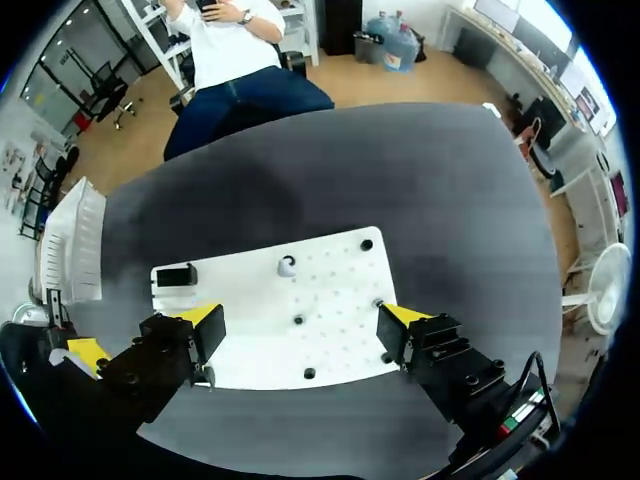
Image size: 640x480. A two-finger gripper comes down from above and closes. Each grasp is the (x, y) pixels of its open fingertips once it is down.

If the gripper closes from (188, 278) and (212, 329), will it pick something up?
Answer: No

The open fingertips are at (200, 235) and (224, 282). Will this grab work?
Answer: No

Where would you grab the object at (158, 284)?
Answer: [[182, 260], [185, 295]]

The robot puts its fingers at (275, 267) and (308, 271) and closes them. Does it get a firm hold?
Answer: Yes

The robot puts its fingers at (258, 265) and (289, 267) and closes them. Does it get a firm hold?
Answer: No

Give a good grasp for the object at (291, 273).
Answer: [[269, 280], [310, 261]]

